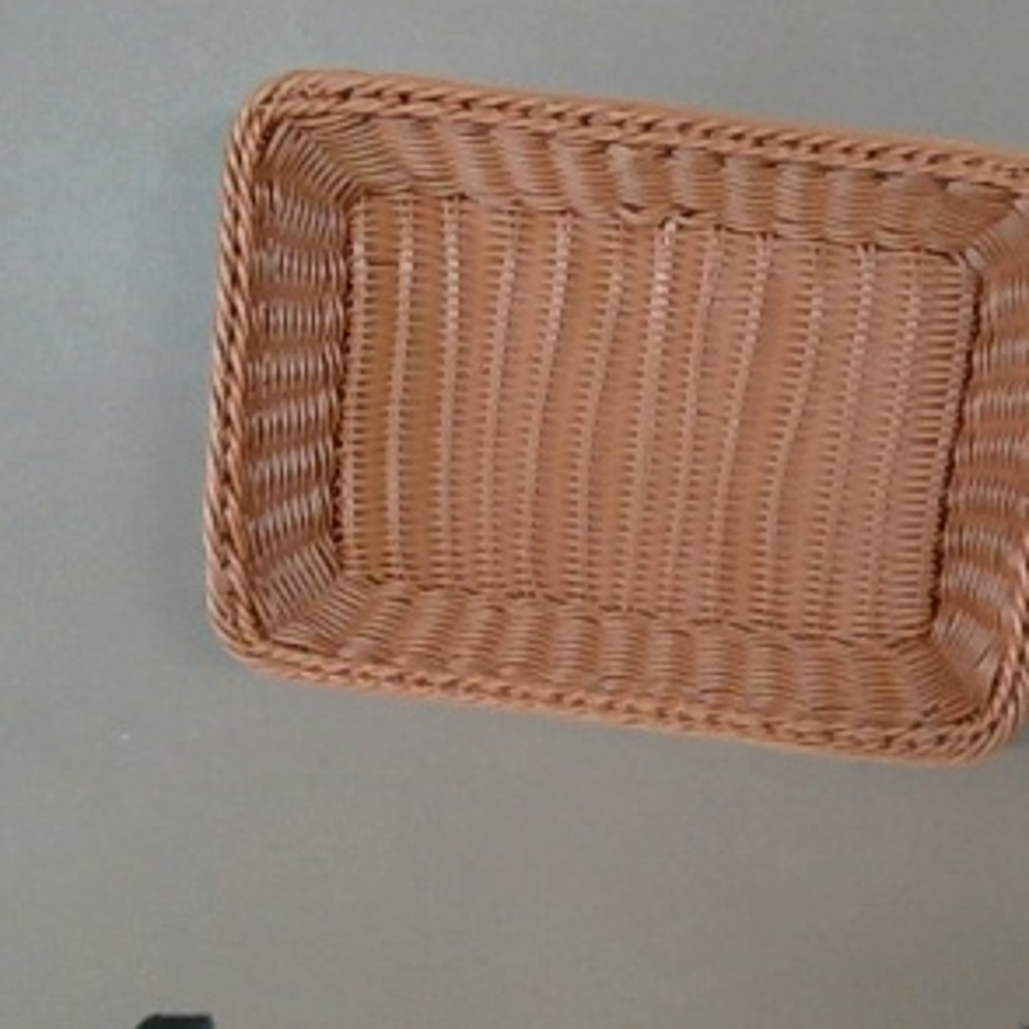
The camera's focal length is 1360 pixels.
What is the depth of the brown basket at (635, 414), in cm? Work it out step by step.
True span ≈ 24.4 cm
Edges: (601, 714), (675, 110)
Span in pixels = sqrt((675 - 601)^2 + (714 - 110)^2) = 609 px
Distance = focal length * true span / span in pixels = 1360 * 24.4 / 609 = 54.5 cm
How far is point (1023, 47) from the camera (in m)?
0.572
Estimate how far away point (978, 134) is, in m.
0.579
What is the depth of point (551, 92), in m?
0.583
